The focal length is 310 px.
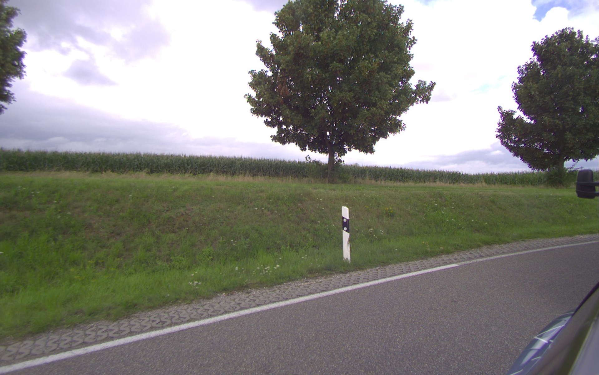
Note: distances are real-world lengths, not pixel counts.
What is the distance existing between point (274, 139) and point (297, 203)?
38.0 feet

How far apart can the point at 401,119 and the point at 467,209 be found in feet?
21.0

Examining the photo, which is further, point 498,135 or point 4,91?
point 498,135

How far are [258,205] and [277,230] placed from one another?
1008 mm

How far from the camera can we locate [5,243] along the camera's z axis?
4986mm

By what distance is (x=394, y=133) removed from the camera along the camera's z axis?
16408mm

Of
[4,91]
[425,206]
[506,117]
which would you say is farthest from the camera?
[506,117]

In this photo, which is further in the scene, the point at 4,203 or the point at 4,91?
the point at 4,91

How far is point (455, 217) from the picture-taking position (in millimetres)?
10020

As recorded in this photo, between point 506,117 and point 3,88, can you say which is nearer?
point 3,88

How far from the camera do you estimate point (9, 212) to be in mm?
5605

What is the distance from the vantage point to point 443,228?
920 centimetres

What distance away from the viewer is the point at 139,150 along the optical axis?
26.7 m

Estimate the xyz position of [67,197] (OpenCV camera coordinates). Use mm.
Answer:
(-4686, 279, 6367)

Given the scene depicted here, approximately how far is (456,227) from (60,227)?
9.99m

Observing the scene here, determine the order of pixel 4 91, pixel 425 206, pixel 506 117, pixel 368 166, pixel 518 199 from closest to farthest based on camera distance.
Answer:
pixel 425 206 → pixel 518 199 → pixel 4 91 → pixel 506 117 → pixel 368 166

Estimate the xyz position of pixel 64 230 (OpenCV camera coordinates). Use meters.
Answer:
(-4.23, 0.82, 5.66)

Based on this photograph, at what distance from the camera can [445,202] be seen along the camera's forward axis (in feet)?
35.7

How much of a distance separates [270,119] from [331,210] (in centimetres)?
1019

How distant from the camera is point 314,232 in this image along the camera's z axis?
25.7 ft

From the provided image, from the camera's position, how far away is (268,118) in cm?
1837

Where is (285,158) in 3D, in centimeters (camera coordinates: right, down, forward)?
(-95, -235, 2970)

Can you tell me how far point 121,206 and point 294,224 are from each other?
394 cm
